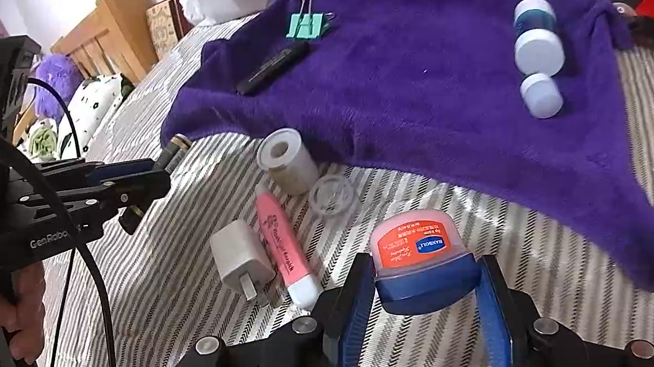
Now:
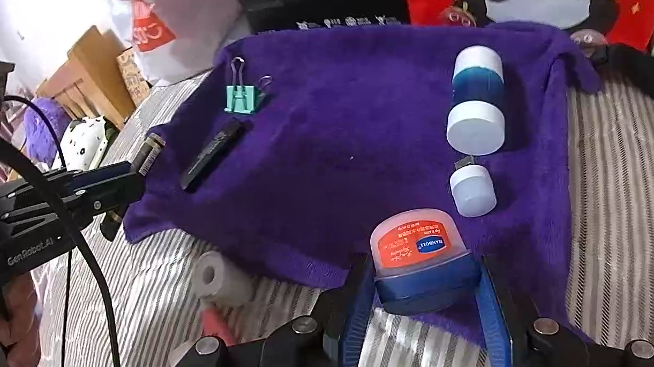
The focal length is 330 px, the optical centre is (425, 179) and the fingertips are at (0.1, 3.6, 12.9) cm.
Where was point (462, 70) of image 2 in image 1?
[523, 12]
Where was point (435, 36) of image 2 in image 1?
out of view
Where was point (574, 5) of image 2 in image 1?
out of view
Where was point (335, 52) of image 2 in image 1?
out of view
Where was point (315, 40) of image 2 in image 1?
out of view
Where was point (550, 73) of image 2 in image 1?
[595, 24]
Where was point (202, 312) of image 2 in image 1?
[257, 196]
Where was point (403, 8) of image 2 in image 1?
out of view
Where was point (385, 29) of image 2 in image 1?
out of view
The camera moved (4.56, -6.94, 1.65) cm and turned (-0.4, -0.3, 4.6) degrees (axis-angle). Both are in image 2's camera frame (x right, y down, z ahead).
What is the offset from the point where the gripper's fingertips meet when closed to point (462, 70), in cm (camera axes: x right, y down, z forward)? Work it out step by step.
Same point in image 1: (523, 12)
Lens distortion: too large to triangulate
Depth ≈ 21.4 cm
Right of the camera ≈ 2.5 cm
Down from the camera ≈ -7.4 cm
Offset = (right, down, depth) − fingertips = (2.5, -7.4, 21.4) − (0.1, 3.6, 12.9) = (2.4, -11.0, 8.5) cm
Would the fingertips close on that exact spot? no
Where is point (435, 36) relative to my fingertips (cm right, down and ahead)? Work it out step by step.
Same point in image 1: out of view, so can't triangulate
Depth ≈ 25.0 cm
Right of the camera ≈ 0.8 cm
Down from the camera ≈ -11.7 cm
Offset = (right, down, depth) − fingertips = (0.8, -11.7, 25.0) − (0.1, 3.6, 12.9) = (0.7, -15.3, 12.1) cm
Would the fingertips close on that exact spot? no
